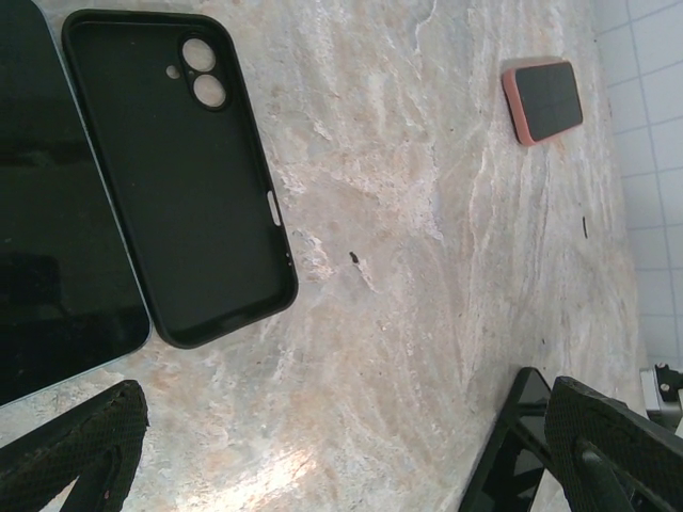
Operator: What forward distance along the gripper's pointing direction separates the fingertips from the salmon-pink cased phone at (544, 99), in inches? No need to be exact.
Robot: 15 inches
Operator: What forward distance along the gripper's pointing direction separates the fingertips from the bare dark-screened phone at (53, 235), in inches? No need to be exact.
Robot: 3 inches
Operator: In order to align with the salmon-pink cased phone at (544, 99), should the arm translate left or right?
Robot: right
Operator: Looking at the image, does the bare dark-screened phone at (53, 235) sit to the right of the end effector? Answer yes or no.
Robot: no
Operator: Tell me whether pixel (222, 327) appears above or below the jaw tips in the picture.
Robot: above
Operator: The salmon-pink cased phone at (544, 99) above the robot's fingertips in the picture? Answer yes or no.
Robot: yes
